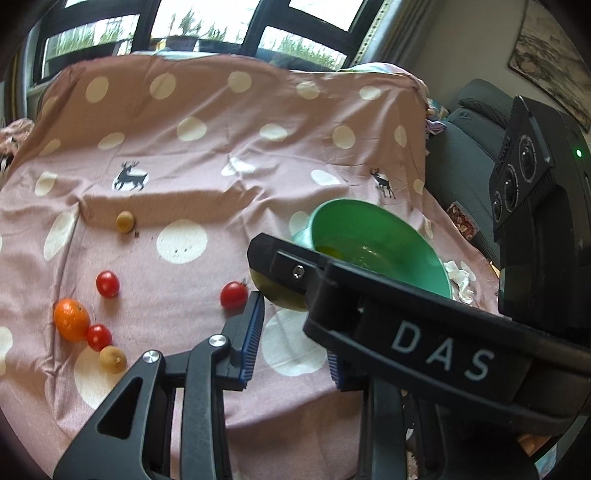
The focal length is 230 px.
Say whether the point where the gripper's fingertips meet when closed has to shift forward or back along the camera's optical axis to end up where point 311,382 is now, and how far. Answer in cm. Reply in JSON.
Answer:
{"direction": "forward", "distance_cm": 3.5}

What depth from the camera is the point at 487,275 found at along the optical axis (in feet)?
1.591

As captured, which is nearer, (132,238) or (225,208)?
(132,238)

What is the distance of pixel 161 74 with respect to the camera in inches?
13.90

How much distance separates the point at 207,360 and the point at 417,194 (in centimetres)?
69.9

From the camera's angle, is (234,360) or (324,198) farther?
(324,198)

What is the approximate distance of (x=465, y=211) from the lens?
54.6 cm

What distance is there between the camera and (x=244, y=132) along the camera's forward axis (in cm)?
46.1

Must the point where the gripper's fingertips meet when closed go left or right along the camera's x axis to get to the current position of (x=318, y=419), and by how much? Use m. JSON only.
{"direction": "right", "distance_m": 0.019}

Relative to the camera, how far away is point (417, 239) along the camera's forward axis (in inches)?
11.92

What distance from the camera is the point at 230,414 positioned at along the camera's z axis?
0.131m

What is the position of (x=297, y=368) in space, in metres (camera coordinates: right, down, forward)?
(0.001, 0.115, 0.184)

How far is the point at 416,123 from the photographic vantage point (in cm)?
56.9

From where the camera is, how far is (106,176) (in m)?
0.272

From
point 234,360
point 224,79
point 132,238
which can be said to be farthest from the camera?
point 224,79

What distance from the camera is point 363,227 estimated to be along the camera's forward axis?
326mm

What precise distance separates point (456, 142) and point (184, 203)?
906 mm

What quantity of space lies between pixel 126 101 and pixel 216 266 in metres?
0.477

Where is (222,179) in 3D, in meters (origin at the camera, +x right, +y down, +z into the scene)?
(-0.114, -0.097, 0.331)

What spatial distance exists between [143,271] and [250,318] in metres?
0.194

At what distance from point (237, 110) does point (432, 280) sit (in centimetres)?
52.8

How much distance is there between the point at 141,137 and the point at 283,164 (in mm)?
322

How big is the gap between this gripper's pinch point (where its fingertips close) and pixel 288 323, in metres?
0.092

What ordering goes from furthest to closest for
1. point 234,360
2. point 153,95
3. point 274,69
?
point 274,69 → point 153,95 → point 234,360

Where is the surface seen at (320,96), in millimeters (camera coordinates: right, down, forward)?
(69, -408, 542)

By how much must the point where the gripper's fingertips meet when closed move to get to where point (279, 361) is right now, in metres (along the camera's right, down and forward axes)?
(-0.016, 0.077, 0.059)

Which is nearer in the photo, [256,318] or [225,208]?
[256,318]
